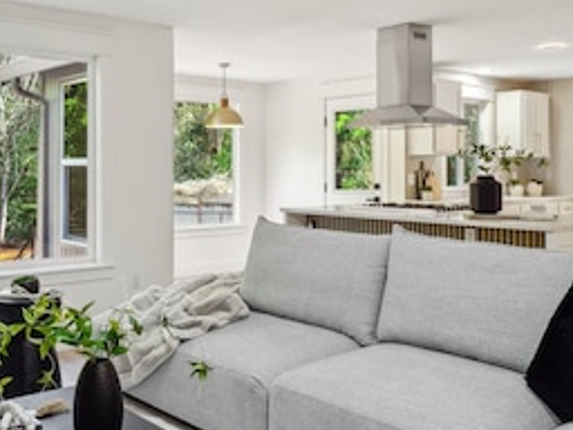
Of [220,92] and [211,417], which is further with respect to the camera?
[220,92]

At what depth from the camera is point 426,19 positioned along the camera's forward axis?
17.5 ft

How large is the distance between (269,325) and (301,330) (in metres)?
0.17

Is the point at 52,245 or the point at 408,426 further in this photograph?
the point at 52,245

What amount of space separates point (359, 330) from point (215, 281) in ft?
3.09

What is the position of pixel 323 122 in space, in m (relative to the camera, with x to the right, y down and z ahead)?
(0.42, -1.12, 8.34)

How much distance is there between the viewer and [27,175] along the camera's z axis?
4823 millimetres

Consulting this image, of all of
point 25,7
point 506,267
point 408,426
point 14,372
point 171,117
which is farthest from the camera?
point 171,117

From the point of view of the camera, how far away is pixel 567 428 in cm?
217

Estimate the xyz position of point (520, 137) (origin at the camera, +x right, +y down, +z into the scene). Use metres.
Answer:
(2.74, -0.93, 8.53)

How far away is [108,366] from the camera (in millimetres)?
1898

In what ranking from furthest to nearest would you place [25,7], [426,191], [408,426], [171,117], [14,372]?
[426,191], [171,117], [25,7], [14,372], [408,426]

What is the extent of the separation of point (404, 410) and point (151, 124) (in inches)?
139

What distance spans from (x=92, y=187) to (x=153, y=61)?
109 centimetres

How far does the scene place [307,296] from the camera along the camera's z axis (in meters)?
3.41

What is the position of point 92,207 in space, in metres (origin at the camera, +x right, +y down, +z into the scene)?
(-1.45, -0.06, 5.08)

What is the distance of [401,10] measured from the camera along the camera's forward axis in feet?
16.5

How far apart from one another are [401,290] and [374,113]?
284 cm

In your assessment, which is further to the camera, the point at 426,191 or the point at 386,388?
the point at 426,191

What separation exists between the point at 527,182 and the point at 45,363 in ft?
23.5

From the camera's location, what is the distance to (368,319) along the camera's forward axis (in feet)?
10.4

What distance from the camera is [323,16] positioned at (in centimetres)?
519

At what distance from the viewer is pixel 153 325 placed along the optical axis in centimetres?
336
